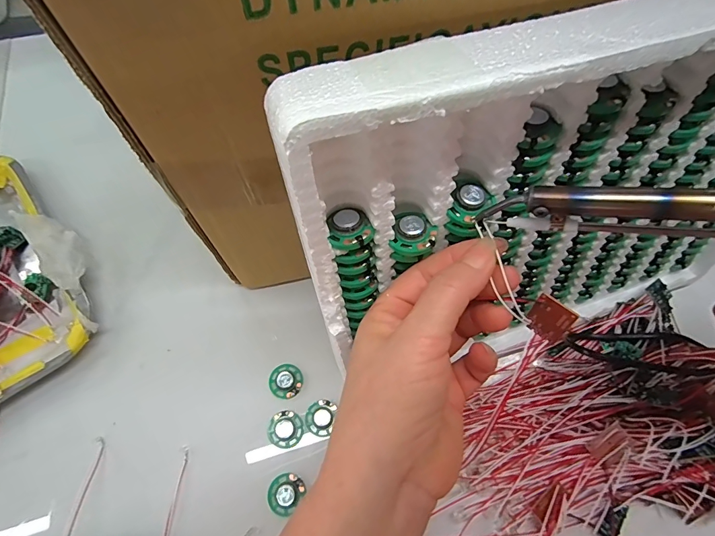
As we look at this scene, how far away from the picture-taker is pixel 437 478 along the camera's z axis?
6.49 inches

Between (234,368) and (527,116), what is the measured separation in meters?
0.301

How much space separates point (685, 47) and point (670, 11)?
2.3 cm

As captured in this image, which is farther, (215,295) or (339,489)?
(215,295)

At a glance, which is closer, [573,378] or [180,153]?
[180,153]

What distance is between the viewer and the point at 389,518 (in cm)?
15.5

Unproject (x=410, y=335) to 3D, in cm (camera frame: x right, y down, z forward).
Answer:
(2.3, 2.9, 16.9)

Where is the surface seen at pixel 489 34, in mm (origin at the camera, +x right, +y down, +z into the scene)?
(54, -95, 156)

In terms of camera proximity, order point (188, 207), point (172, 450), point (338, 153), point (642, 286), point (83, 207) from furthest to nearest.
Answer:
point (83, 207) > point (642, 286) > point (172, 450) > point (188, 207) > point (338, 153)

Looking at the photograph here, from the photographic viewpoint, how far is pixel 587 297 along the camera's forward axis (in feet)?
1.085

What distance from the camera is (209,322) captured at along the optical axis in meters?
0.354

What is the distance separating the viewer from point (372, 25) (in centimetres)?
16.1

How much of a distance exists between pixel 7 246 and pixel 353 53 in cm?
40.3

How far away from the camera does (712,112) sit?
0.205 metres

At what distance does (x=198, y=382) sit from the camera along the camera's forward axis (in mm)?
333

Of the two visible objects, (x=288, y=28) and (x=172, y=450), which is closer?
(x=288, y=28)

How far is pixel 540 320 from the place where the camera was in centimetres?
19.2

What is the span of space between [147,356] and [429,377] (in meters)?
0.278

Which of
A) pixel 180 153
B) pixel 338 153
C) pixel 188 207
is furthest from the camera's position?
pixel 188 207

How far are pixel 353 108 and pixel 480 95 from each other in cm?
4.8

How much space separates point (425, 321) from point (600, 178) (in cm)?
14.5

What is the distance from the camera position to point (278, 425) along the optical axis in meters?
0.306

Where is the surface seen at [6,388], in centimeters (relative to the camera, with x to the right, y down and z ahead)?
(-27.4, 9.4, 30.0)
